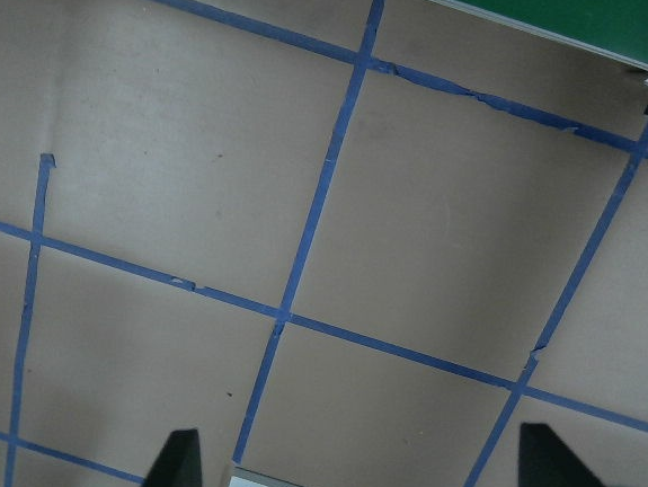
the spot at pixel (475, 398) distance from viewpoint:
51cm
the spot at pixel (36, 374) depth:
54cm
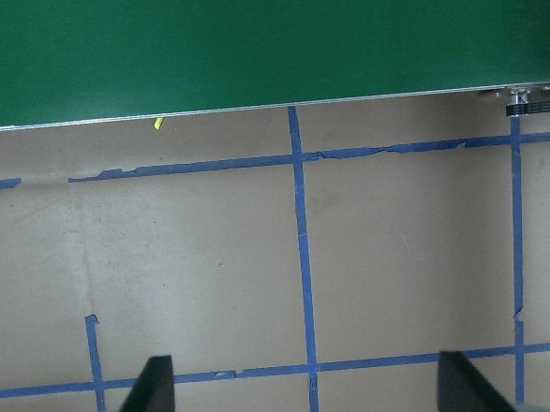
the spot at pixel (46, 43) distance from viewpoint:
38cm
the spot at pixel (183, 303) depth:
49cm
